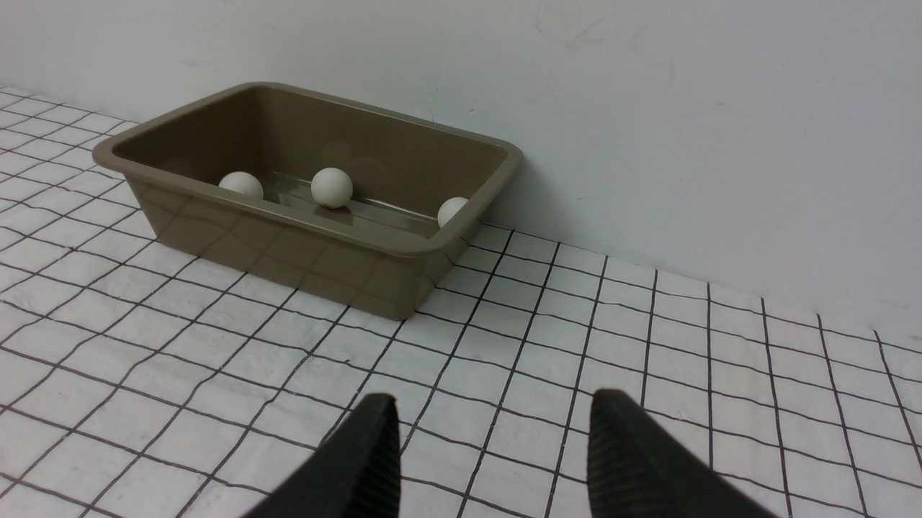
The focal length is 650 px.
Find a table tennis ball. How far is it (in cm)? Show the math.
Position in the image: (331, 184)
Edges: (310, 188), (352, 188)
Span in pixels = 352 - 310 = 42 px
Actual span ≈ 3.8 cm
Depth = focal length · actual span / span in pixels = 650 · 3.8 / 42 = 58.8 cm
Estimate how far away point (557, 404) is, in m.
0.438
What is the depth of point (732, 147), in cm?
53.2
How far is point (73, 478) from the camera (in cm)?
34.8
